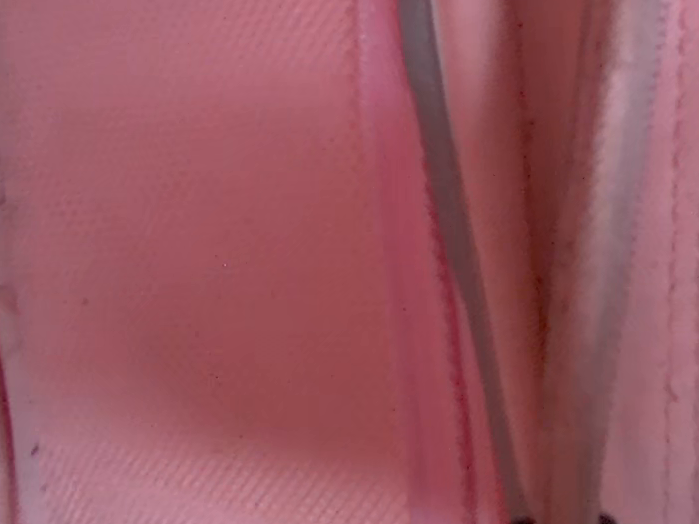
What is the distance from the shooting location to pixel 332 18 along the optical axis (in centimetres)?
10.6

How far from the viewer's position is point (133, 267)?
0.14 metres

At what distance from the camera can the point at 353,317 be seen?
4.64 inches

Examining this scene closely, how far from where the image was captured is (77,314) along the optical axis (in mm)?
145

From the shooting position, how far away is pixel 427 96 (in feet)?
0.33

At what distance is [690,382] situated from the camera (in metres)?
0.09

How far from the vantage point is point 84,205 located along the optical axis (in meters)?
0.14

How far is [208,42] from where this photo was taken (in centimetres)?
12.0

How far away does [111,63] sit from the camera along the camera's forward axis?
0.13m
